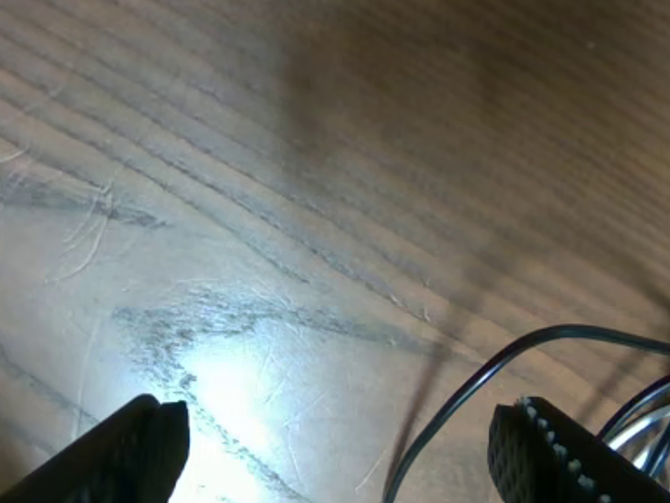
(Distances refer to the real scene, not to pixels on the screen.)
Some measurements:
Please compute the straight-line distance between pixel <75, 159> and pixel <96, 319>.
4.8 cm
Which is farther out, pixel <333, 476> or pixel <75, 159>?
pixel <333, 476>
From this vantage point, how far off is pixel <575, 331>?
17.9 cm
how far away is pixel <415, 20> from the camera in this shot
15.0 cm
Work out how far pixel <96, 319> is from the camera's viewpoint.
17.1 cm
